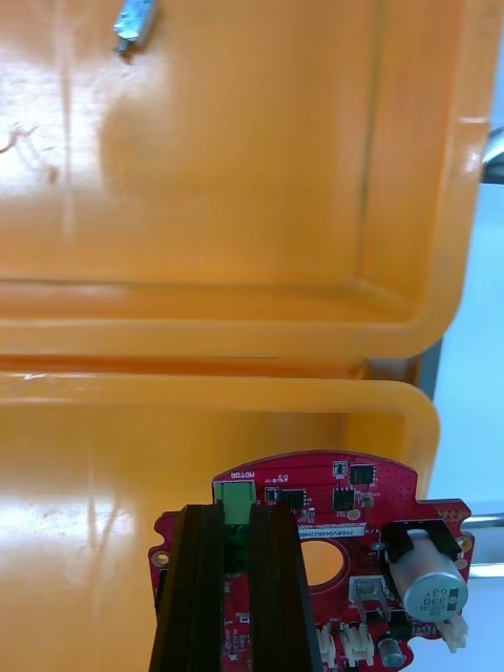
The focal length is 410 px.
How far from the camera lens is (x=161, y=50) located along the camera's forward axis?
194mm

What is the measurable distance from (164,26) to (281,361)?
0.17 meters

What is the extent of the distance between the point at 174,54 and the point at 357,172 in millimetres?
107

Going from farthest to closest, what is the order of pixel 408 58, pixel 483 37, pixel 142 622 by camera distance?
pixel 142 622
pixel 408 58
pixel 483 37

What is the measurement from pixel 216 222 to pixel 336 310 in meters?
0.08

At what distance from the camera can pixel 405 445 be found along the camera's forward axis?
183 mm

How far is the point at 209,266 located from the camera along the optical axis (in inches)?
8.72

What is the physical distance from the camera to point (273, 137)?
0.21 meters

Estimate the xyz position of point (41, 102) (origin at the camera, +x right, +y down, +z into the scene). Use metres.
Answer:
(-0.096, -0.107, 0.195)

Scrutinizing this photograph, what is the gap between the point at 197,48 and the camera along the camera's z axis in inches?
7.71

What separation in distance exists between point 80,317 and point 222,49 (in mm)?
145

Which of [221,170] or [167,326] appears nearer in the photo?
[167,326]

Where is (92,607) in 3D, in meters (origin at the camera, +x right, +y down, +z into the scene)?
(-0.099, 0.187, 0.271)

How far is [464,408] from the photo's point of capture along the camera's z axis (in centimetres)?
25.5

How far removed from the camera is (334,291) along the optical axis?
0.732 ft

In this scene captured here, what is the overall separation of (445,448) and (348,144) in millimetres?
193

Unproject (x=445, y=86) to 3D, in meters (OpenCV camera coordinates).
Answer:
(0.077, -0.091, 0.154)

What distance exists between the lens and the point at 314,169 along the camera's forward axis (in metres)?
0.21

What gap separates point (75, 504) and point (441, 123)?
275 millimetres

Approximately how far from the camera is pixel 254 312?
0.584 ft

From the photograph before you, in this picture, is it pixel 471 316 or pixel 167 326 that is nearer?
pixel 167 326

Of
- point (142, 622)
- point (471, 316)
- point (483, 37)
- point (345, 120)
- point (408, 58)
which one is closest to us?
point (483, 37)

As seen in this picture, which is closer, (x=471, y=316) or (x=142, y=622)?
(x=471, y=316)
